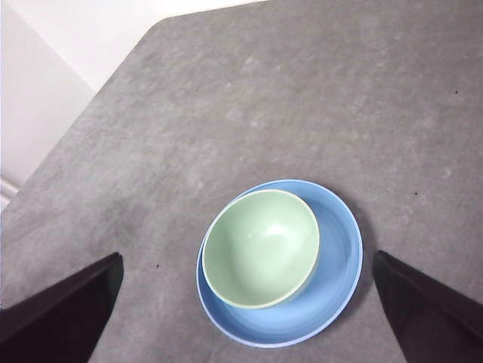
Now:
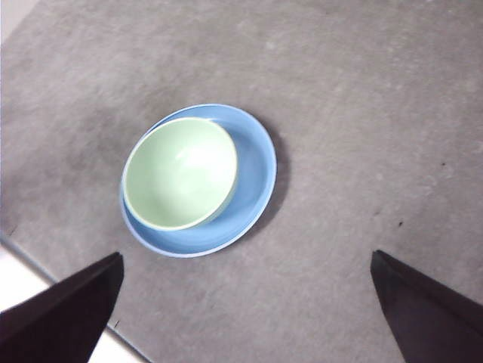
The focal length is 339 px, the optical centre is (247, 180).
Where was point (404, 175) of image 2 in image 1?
[382, 209]
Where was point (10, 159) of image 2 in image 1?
[41, 255]
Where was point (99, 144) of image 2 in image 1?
[115, 230]
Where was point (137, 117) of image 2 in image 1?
[147, 201]
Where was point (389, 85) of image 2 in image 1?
[357, 136]
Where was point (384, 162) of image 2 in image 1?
[362, 201]
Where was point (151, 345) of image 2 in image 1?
out of view
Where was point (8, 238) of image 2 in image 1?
hidden
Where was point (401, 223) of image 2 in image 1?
hidden
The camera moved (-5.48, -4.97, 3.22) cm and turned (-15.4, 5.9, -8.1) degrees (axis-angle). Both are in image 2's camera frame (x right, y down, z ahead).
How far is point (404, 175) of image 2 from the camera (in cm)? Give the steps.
Same point in image 1: (382, 209)
Lens distortion: small
With the camera's turn undone = (382, 209) rotated by (15.4, -5.9, 8.1) degrees = (345, 134)
Parallax in x = 345 − 404 = -59 px
Pixels from centre = 345 − 247 = 98 px
Depth = (focal length × move right − pixels from centre × move ahead) / parallax = (339 × (-5.48) − 98 × 3.22) / (-59) = (-1857.72 − 315.56) / (-59) = -2173.28 / (-59) = 36.8 cm
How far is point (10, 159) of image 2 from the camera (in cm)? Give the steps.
Same point in image 1: (41, 255)
Lens distortion: small
With the camera's turn undone = (41, 255) rotated by (15.4, -5.9, 8.1) degrees = (-10, 131)
Parallax in y = 131 − 159 = -28 px
Pixels from centre = 131 − 180 = -49 px
Depth = (focal length × move down − pixels from centre × move ahead) / parallax = (339 × (-4.97) − (-49) × 3.22) / (-28) = (-1684.83 − (-157.78)) / (-28) = -1527.05 / (-28) = 54.5 cm
